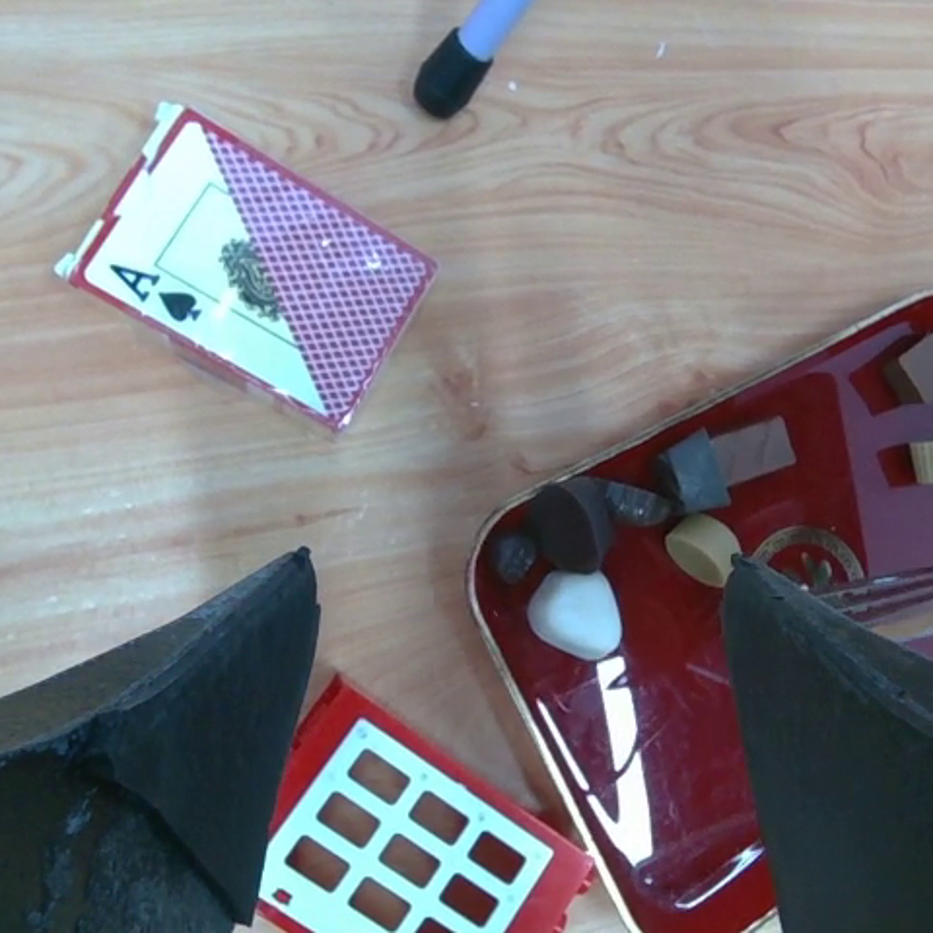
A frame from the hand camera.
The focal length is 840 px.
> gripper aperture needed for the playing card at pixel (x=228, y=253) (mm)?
Something like 64 mm.
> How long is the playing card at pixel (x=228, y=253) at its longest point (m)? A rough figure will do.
It's 0.09 m long.
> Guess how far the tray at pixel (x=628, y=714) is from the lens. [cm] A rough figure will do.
I'd estimate 29 cm.
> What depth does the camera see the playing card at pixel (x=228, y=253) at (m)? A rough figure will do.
0.25 m.
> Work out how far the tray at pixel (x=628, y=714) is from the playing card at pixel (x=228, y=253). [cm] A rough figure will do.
That's roughly 20 cm.
